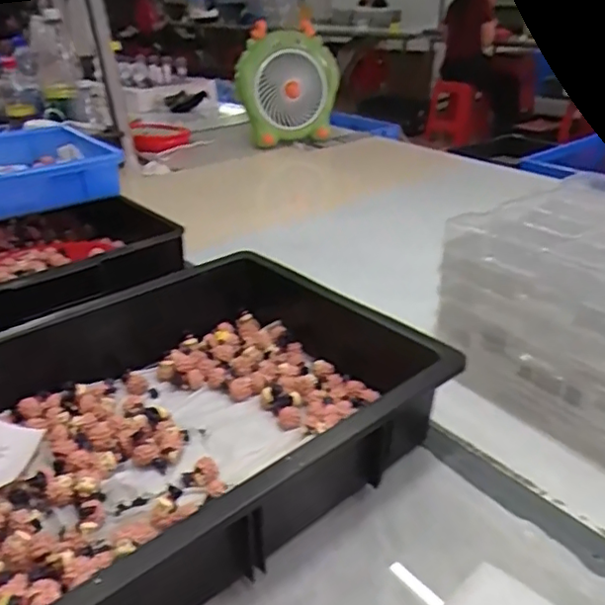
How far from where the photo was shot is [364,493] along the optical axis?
0.47 m

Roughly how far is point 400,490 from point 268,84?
1303 millimetres

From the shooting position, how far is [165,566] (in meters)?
0.32

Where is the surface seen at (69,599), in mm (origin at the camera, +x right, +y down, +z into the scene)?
(-118, 150, 291)

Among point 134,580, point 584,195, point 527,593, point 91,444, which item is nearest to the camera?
point 134,580

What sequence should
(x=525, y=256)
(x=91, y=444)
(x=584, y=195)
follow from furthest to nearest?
(x=584, y=195) > (x=525, y=256) > (x=91, y=444)

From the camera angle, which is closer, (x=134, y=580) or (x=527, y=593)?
(x=134, y=580)

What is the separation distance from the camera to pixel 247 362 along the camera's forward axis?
2.039 feet

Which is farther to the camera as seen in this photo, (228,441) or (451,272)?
(451,272)

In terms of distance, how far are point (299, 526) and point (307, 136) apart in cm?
143.8

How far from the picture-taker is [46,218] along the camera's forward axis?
0.86 m

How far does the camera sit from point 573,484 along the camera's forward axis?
0.49 meters

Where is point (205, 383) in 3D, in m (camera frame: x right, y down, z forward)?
(-0.100, 0.083, 0.594)

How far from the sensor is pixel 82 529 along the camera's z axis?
0.41 metres

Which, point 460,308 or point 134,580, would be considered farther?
point 460,308

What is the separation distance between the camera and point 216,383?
59.2 centimetres

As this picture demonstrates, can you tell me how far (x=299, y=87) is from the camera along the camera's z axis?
1.61 m

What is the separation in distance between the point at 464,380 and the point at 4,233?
69.6cm

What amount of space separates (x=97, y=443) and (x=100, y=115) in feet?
4.20

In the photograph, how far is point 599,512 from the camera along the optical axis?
462 mm

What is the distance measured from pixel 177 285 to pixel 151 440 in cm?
19.4

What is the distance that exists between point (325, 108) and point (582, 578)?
4.829ft

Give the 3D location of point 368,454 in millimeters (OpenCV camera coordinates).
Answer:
(49, 114, 432)
